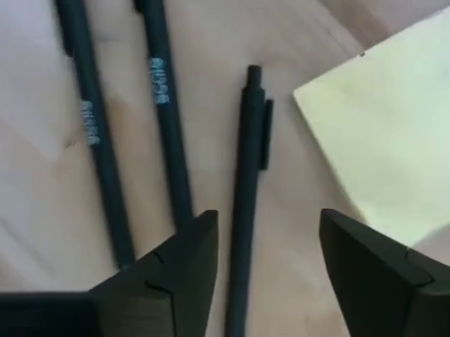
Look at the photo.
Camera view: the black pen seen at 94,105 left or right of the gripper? Left.
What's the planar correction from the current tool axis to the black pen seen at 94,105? Left: 7.2cm, then up: 3.5cm.
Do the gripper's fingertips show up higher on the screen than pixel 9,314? Yes.
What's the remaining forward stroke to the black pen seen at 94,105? 3.7cm.
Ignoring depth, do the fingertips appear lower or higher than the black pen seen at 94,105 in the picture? Lower.
